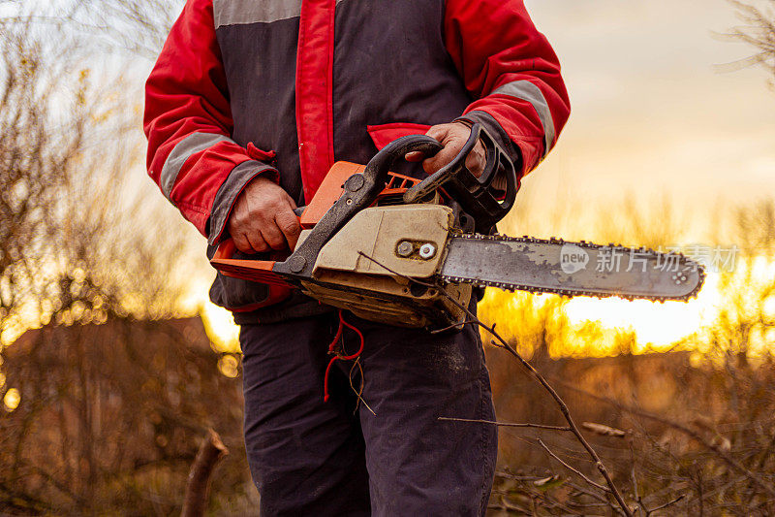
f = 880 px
So how long's the chainsaw top handle @ (354, 201), in m? Reply in plain English.
Maybe 0.29 m.
Ignore everything else; how wide is the chainsaw @ (443, 244), in m? Reply in plain English.
My estimate is 0.30 m.
Quick question, how long is the chainsaw guide bar @ (571, 269), in m? Reply in plain English.
0.35 m, roughly.
Checking: how far is the red cord @ (340, 356) from my camera right now, in m? Reply in plain English.
That's 1.50 m.
What does the chainsaw guide bar @ (571, 269) measure across, in m? Reply in plain English.
0.07 m
